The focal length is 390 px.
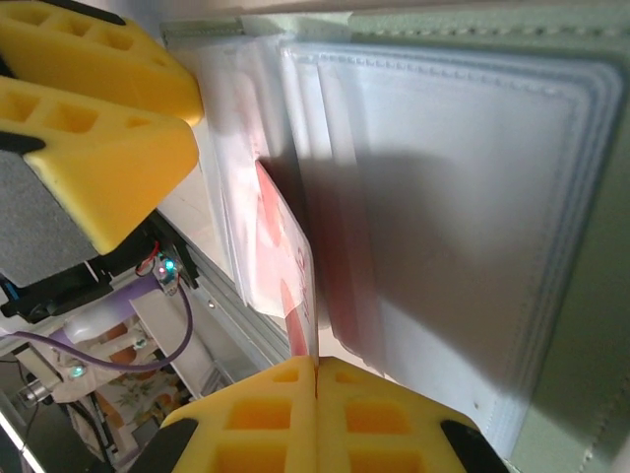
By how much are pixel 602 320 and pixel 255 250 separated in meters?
0.103

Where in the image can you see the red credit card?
[296, 281]

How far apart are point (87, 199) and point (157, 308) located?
2.514 ft

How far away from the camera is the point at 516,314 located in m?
0.073

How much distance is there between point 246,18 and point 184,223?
0.229 m

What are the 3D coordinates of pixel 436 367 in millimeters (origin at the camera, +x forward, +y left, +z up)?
(104, -33, -35)

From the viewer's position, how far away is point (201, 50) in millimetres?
115

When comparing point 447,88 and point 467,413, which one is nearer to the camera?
point 447,88

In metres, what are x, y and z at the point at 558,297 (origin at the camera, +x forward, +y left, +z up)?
(0.064, -0.041, -0.010)

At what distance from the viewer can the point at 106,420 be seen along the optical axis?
3.527m

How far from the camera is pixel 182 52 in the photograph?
0.131 m

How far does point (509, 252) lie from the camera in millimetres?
67

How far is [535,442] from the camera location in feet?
0.289

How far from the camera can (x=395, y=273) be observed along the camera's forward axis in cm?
9.6

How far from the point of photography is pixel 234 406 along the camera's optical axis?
69mm

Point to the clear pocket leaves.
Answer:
[442,196]

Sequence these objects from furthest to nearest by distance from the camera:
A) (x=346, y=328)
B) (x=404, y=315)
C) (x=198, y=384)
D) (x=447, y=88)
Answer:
(x=198, y=384)
(x=346, y=328)
(x=404, y=315)
(x=447, y=88)

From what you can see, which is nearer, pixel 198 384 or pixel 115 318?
pixel 198 384

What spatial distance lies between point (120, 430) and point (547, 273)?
417.7 centimetres
